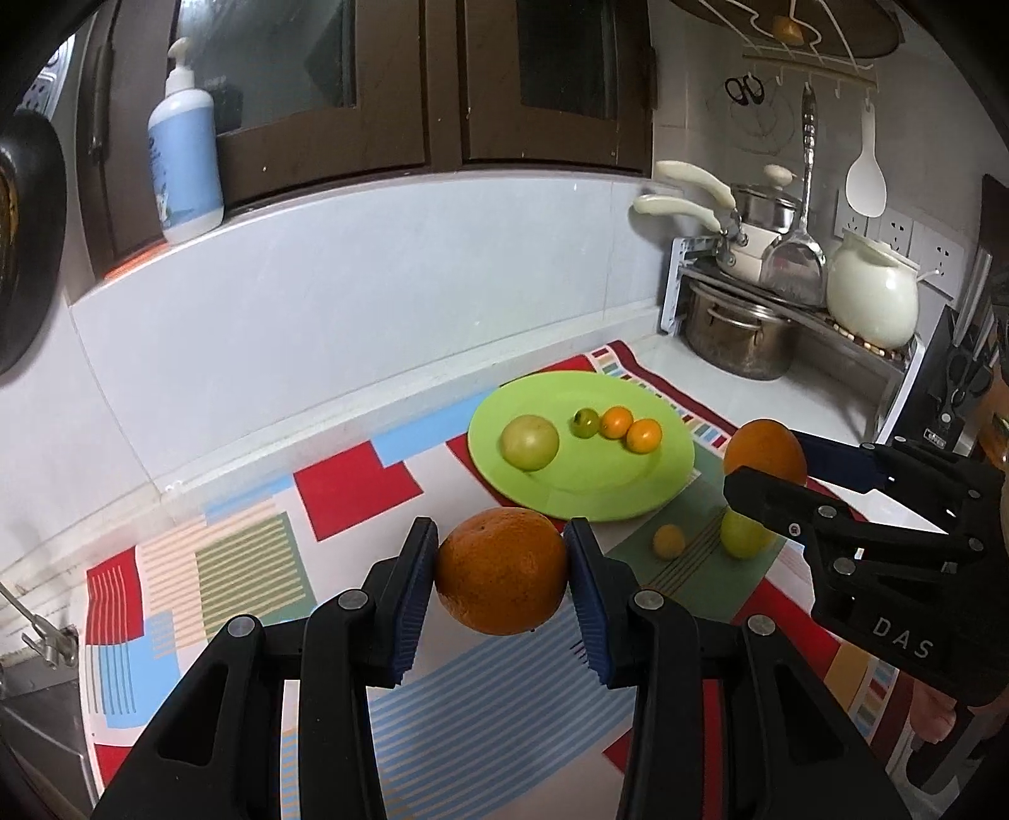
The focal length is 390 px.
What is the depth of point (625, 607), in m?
0.08
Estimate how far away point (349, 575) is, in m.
0.27
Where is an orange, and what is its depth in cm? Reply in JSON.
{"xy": [502, 565], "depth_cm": 9.6}
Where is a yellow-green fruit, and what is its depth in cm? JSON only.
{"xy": [744, 536], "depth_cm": 24.2}
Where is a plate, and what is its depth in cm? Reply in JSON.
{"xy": [593, 479], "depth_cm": 33.9}
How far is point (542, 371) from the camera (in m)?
0.47
